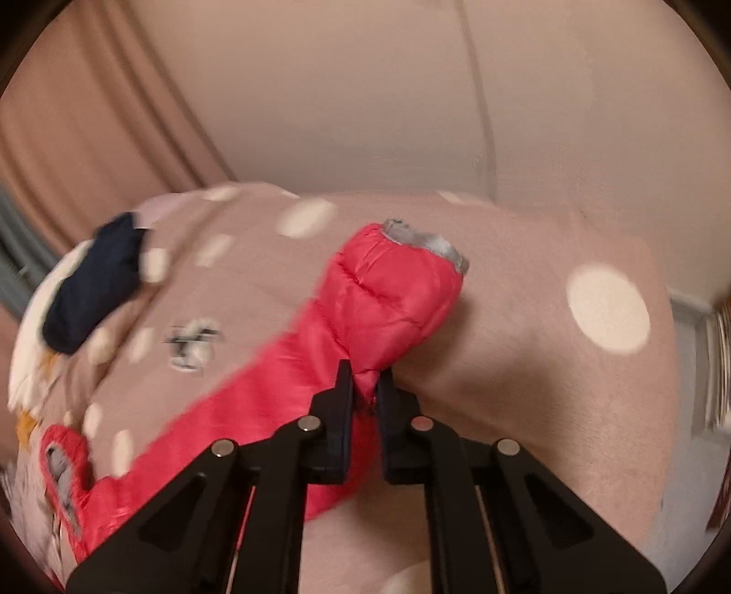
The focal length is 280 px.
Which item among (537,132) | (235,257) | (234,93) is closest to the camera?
(235,257)

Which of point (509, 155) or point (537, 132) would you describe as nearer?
point (537, 132)

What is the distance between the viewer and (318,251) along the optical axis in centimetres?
24.1

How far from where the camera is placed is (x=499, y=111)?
0.44 m

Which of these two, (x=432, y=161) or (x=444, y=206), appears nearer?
(x=444, y=206)

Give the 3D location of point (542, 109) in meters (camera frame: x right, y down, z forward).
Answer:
(0.347, -0.373, 0.378)

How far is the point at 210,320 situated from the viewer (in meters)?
0.24

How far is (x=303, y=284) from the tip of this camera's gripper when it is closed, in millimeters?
116

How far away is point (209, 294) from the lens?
273mm

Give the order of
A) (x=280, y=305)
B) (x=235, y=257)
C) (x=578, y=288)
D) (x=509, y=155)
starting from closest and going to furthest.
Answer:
(x=578, y=288)
(x=280, y=305)
(x=235, y=257)
(x=509, y=155)

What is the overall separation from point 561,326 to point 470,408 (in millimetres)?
81

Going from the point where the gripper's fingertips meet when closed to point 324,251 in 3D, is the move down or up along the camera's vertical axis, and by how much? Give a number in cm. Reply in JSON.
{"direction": "up", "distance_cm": 7.7}

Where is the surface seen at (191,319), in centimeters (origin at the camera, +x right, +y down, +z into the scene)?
(-18.9, 2.3, 25.9)

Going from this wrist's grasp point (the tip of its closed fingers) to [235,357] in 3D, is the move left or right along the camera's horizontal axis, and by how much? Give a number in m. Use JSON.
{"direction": "left", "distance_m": 0.105}

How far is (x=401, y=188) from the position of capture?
31.14 inches

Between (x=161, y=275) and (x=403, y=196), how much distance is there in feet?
1.32

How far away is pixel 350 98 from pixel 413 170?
26.9cm

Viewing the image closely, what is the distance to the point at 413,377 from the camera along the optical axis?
16.6cm

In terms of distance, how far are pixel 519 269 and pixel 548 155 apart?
0.47 m

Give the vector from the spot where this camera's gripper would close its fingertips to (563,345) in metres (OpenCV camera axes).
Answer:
(0.122, -0.007, 0.012)

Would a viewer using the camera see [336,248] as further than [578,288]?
Yes

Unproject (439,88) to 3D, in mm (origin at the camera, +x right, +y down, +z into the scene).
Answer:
(159, -458, 471)

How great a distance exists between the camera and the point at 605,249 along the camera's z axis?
16.7cm

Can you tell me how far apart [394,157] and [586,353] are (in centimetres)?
71.9

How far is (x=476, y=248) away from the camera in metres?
0.21

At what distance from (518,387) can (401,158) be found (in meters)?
0.71

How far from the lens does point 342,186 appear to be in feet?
3.02
